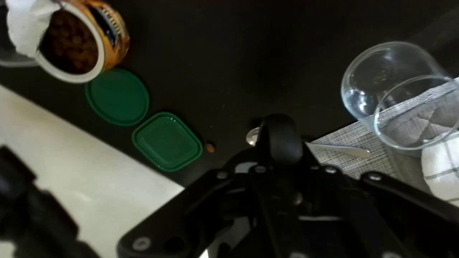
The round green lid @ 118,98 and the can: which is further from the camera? The round green lid
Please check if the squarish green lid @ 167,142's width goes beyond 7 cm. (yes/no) Yes
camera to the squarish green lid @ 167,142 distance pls ~39.5 cm
